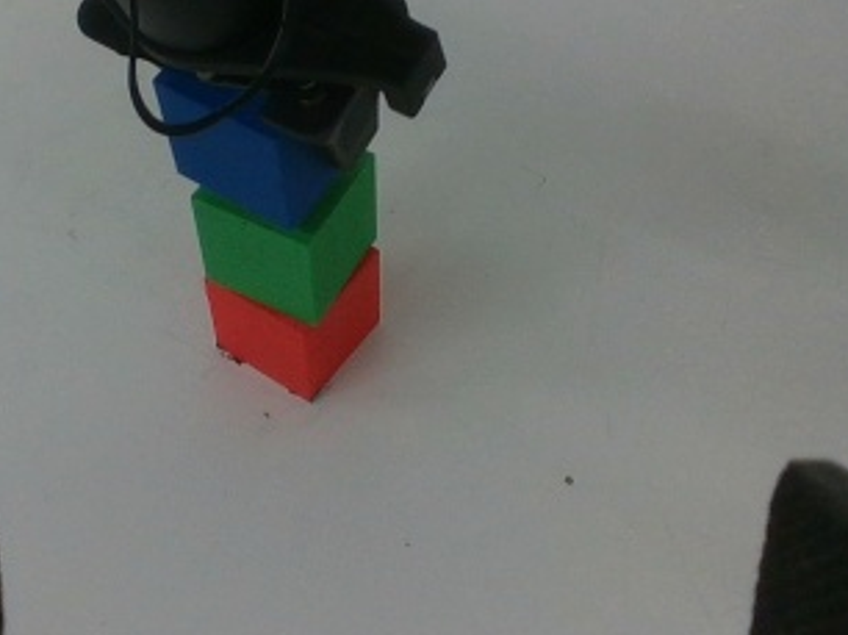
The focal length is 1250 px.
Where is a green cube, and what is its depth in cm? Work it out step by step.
Pixel: (272, 264)
Edges: (207, 266), (375, 232)
Size in the image = sqrt((375 - 207)**2 + (266 - 232)**2) = 171 px
Physical size ~ 6.6 cm
Depth = focal length * physical size / size in the image = 1250 * 6.6 / 171 = 48.2 cm
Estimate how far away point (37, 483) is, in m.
0.500
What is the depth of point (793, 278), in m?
0.545
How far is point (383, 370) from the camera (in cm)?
52.3
